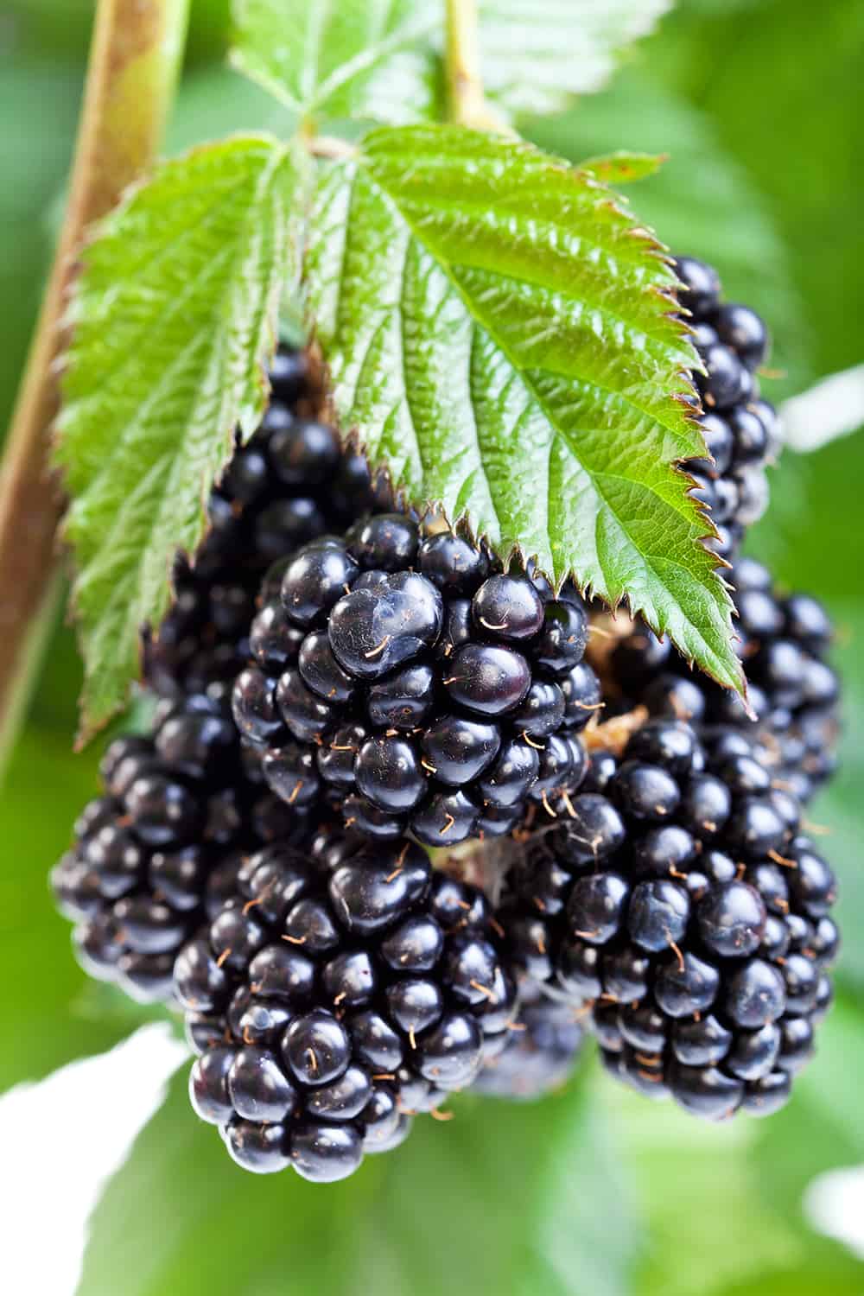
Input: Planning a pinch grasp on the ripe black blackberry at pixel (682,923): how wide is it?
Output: 0.021 m or so.
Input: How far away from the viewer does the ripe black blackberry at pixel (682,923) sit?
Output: Around 0.118 m.
